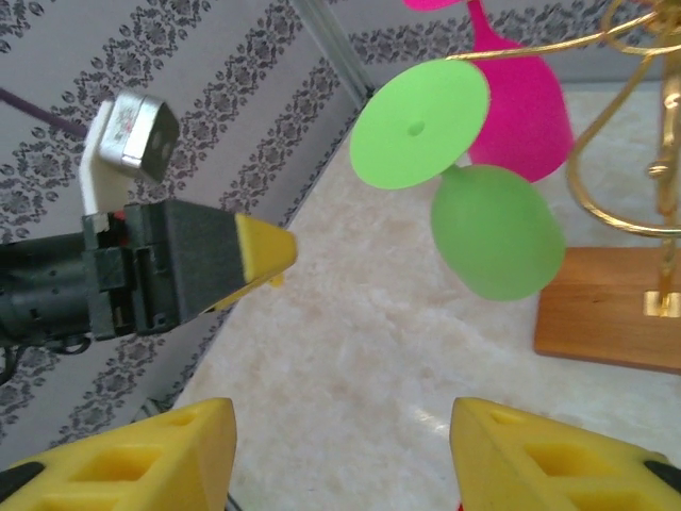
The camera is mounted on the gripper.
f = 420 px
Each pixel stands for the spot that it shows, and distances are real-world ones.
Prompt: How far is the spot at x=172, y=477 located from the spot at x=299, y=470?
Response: 20.1 inches

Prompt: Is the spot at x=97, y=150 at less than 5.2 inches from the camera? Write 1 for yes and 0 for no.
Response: 0

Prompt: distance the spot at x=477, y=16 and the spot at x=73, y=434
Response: 30.7 inches

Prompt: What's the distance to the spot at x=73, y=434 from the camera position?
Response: 26.0 inches

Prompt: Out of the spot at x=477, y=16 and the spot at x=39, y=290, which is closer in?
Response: The spot at x=39, y=290

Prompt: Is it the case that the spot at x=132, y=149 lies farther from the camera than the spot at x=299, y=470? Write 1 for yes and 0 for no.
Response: 0

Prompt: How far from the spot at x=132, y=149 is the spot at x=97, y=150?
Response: 0.7 inches

